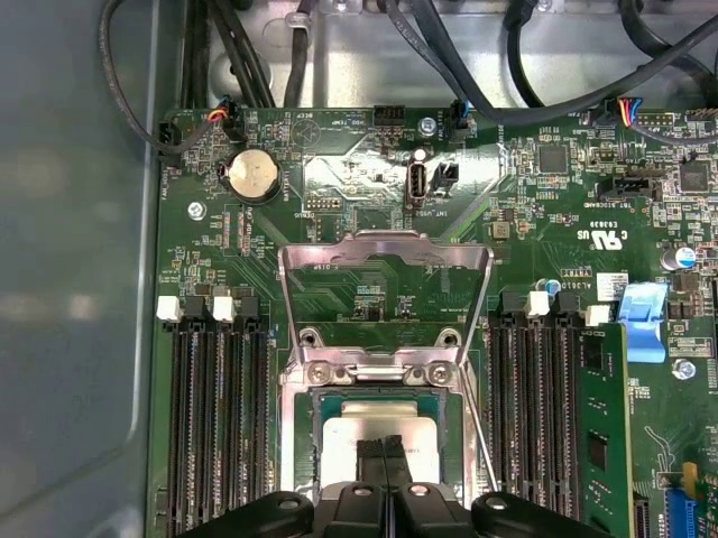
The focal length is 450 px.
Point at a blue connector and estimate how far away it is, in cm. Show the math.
Position in the image: (642, 303)
Edges: (640, 362), (643, 283)
Size in pixels = sqrt((643 - 640)**2 + (362 - 283)**2) = 79 px
Real size ~ 3.1 cm
Distance from the camera = focal length * real size / size in pixels = 450 * 3.1 / 79 = 17.7 cm
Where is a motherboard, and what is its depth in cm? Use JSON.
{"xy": [522, 274], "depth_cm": 17.8}
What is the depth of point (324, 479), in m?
0.161
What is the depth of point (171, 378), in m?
0.173
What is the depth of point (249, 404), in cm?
17.2
